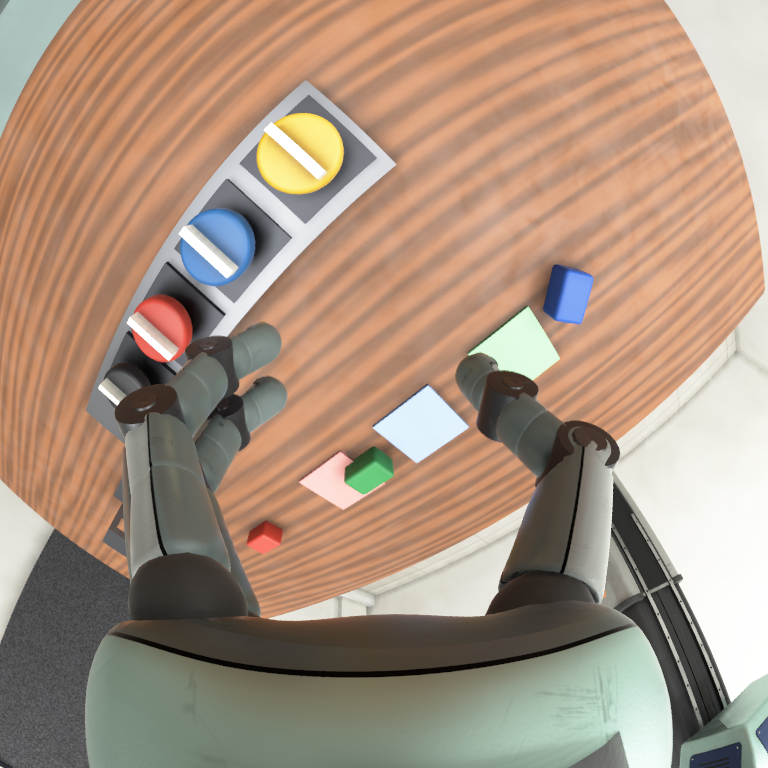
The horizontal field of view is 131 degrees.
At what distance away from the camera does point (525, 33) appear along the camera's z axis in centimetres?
13.9

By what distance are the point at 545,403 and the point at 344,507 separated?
0.820 feet

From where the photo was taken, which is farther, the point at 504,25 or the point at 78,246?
the point at 78,246

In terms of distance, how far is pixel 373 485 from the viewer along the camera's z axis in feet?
1.060

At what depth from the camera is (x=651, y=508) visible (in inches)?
51.42

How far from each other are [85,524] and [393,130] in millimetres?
755

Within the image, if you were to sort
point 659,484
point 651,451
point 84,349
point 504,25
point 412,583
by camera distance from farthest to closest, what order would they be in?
1. point 412,583
2. point 651,451
3. point 659,484
4. point 84,349
5. point 504,25

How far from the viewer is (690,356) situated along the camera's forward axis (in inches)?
11.70

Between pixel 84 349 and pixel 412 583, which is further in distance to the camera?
pixel 412 583

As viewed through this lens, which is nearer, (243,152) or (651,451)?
(243,152)

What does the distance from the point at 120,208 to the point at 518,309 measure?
34.9 cm

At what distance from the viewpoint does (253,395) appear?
117 millimetres

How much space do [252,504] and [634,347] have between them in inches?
18.59

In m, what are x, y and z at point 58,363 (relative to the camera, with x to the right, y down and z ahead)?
(-0.371, -0.023, 0.256)

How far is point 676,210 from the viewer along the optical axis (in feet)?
0.687

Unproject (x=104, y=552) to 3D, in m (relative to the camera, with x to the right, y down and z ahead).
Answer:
(-0.584, 0.352, 0.469)

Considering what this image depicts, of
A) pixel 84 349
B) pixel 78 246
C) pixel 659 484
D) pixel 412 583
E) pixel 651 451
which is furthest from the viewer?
pixel 412 583

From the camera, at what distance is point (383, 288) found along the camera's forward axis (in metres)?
0.250

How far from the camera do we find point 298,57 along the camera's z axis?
0.497ft

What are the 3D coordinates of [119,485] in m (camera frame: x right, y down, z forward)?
(-0.356, 0.137, 0.342)

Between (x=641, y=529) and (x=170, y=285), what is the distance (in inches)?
37.78

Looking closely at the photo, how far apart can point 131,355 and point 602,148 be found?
0.445 metres

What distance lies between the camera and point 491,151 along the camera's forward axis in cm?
19.6
